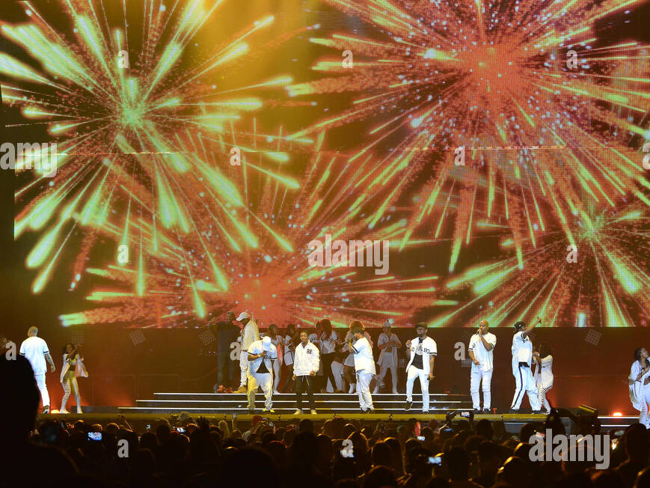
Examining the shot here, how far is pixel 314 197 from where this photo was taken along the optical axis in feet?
63.3

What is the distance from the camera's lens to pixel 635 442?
5.73 m

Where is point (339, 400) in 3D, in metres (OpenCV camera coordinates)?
(0.31, 3.29, 17.53)

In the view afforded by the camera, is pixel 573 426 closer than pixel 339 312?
Yes

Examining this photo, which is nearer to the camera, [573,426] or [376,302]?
[573,426]

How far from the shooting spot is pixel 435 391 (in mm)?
18893

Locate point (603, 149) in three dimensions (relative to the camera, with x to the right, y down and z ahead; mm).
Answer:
(6100, -2071, 18428)

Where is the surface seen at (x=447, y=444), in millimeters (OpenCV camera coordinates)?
(1087, 1773, 7356)

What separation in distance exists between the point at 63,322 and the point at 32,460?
58.1 feet

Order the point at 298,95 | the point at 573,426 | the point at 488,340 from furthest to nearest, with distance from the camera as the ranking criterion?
the point at 298,95 → the point at 488,340 → the point at 573,426

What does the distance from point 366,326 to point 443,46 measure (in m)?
6.43

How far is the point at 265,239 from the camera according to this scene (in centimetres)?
1939

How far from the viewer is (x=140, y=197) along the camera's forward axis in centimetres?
1973

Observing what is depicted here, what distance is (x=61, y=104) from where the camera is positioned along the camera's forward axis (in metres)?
20.0

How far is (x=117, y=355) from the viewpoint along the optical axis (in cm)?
1973

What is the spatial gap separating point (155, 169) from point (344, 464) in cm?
1542

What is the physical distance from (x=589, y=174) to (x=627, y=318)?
3267 millimetres

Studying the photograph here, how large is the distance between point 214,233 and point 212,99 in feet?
9.98

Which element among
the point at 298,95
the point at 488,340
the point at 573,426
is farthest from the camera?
the point at 298,95

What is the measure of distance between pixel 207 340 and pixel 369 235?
4.44m

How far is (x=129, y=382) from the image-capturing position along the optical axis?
19.6 m

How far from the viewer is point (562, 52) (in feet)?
60.3
